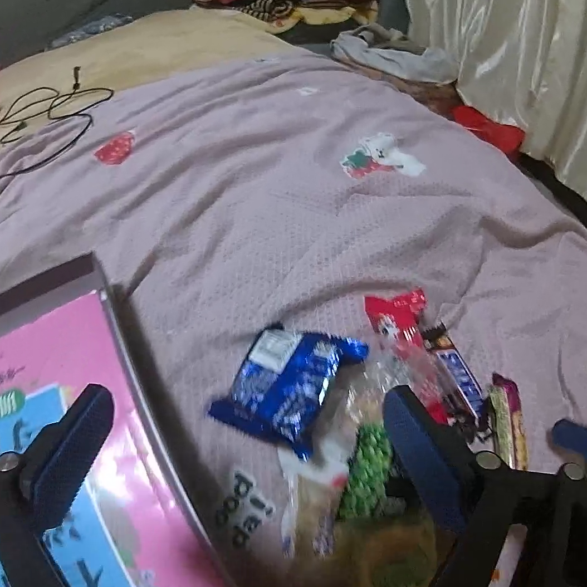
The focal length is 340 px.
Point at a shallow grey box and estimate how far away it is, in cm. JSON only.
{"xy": [77, 337], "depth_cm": 21.0}
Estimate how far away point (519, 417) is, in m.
0.149
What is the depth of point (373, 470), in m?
0.130
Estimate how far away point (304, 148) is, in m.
0.321
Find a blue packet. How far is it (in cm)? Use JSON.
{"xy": [293, 395], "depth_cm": 16.0}
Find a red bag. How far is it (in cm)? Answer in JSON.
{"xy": [488, 128], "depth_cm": 95.1}
